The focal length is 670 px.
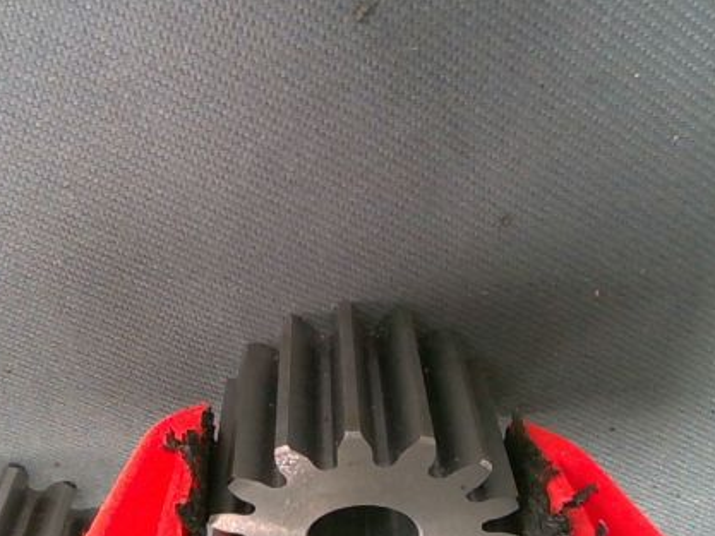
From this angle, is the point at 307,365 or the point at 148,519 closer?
the point at 148,519

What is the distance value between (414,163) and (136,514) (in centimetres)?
5.3

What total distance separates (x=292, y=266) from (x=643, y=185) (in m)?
0.048

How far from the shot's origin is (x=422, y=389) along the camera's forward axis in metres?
0.084

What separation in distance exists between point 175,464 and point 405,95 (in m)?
0.052

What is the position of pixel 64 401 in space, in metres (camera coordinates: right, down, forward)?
(-0.049, 0.022, 0.107)

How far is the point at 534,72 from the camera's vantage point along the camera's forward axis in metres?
0.082

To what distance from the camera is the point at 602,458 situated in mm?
126

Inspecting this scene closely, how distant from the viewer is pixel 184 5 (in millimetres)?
73

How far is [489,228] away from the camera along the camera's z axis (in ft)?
0.308

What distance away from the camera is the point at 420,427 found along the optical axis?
77mm

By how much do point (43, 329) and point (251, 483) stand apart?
0.044m

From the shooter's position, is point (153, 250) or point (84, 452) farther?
point (84, 452)

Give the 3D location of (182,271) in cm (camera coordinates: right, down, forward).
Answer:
(-2.5, 0.0, 9.4)

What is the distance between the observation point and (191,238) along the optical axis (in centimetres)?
9.1

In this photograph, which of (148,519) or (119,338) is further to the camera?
(119,338)

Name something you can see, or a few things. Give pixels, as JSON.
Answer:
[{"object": "smaller gear", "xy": [359, 518]}]

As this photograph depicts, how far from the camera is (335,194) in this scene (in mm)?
89
